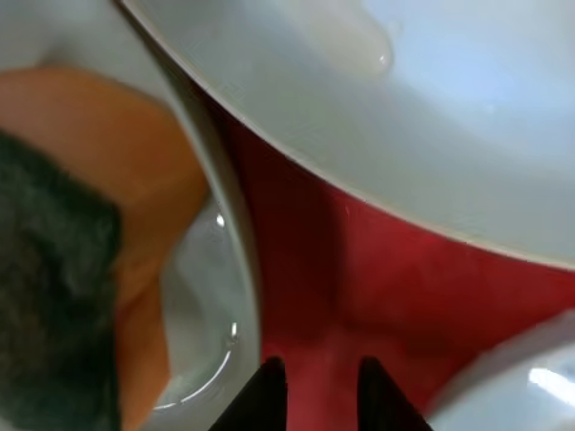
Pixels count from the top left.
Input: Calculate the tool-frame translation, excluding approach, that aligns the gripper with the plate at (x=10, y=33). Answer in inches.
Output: 2.7 inches to the left / 2.9 inches up
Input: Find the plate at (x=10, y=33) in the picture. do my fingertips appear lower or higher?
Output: lower
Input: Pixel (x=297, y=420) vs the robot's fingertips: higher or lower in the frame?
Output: lower
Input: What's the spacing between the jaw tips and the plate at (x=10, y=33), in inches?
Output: 4.1 inches
